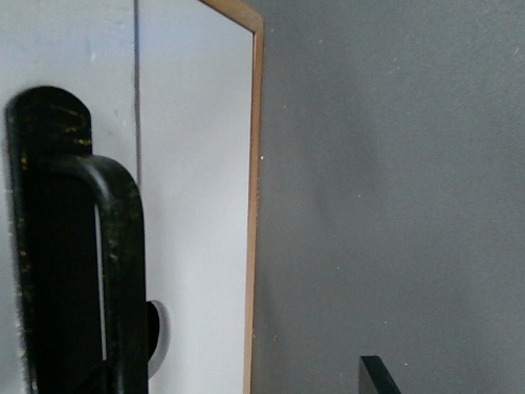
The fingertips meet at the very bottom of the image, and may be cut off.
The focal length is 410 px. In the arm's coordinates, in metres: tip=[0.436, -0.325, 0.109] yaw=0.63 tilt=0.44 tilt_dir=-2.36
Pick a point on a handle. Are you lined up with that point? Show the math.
Handle: pixel (124, 289)
Going straight down, the gripper lands at: (330, 297)
Offset right in the picture ≈ -0.016 m
Offset up in the picture ≈ 0.050 m
Picture right, in the arm's axes = (cos(yaw), sin(yaw)) = (cos(0.63), sin(0.63)) = (0.808, 0.589)
Picture up, in the arm's axes = (-sin(yaw), cos(yaw)) = (-0.589, 0.808)
Move = offset right · picture right + offset up · picture up = -0.016 · (0.808, 0.589) + 0.050 · (-0.589, 0.808) = (-0.042, 0.031) m
Goal = tip + move = (0.436, -0.325) + (-0.042, 0.031) = (0.394, -0.294) m
Distance to move = √((-0.042)² + 0.031²) = 0.052 m
Lined up (within 0.02 m)? 0.052 ≥ 0.02, so no
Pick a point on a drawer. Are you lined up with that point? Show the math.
Drawer: pixel (192, 216)
Going straight down, the gripper lands at: (330, 297)
Offset right in the picture ≈ -0.048 m
Offset up in the picture ≈ 0.063 m
Picture right, in the arm's axes = (cos(yaw), sin(yaw)) = (cos(0.63), sin(0.63)) = (0.808, 0.589)
Picture up, in the arm's axes = (-sin(yaw), cos(yaw)) = (-0.589, 0.808)
Move = offset right · picture right + offset up · picture up = -0.048 · (0.808, 0.589) + 0.063 · (-0.589, 0.808) = (-0.076, 0.023) m
Goal = tip + move = (0.436, -0.325) + (-0.076, 0.023) = (0.360, -0.302) m
Distance to move = √((-0.076)² + 0.023²) = 0.079 m
Lined up (within 0.02 m)? 0.079 ≥ 0.02, so no
